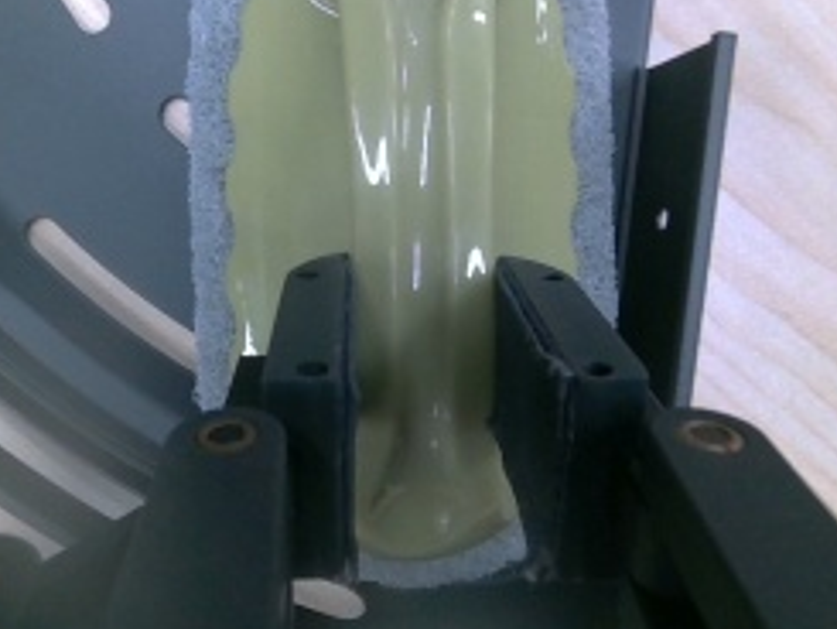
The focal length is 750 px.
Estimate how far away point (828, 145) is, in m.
0.165
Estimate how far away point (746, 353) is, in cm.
17.1
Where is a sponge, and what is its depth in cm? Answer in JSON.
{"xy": [302, 169], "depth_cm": 11.6}
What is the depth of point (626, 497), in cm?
7.7
